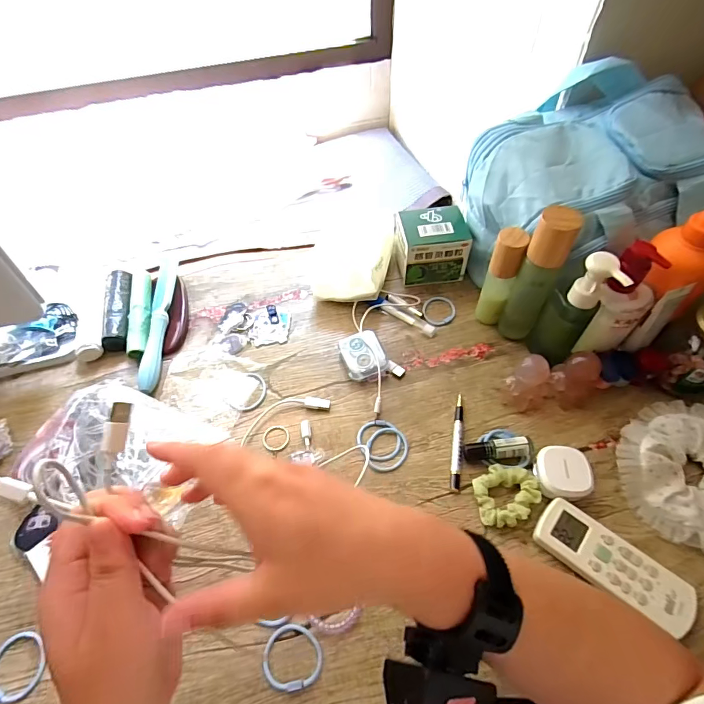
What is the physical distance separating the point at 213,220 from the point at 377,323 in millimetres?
580

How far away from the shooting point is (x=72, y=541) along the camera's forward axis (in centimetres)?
21.0

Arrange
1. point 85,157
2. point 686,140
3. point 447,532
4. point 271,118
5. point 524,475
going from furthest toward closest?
1. point 271,118
2. point 85,157
3. point 686,140
4. point 524,475
5. point 447,532

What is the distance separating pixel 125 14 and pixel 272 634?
1.30m

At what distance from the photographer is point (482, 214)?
0.51m

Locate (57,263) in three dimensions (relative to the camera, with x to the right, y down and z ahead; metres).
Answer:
(-0.619, -0.186, 0.867)

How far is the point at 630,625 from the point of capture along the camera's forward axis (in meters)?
0.26

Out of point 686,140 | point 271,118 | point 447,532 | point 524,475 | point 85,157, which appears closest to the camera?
point 447,532

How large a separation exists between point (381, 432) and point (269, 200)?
0.77 meters

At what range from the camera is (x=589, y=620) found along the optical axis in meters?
0.26

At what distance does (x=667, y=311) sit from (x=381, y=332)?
0.32 meters

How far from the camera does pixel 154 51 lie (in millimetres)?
1035

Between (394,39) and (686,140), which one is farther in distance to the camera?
(394,39)

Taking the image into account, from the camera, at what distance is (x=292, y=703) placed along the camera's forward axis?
33.6 cm

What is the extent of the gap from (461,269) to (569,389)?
0.707 ft

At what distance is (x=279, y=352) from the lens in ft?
1.76

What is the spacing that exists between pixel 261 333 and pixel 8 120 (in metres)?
0.98

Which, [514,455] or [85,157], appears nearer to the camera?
[514,455]

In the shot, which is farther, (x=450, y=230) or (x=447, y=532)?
(x=450, y=230)

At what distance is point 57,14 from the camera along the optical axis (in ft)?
3.06

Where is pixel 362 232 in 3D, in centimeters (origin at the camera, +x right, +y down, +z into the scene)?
(2.2, -26.3, 90.8)

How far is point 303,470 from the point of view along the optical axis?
0.25 meters

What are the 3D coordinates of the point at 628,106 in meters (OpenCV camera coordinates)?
(0.331, -0.294, 0.495)
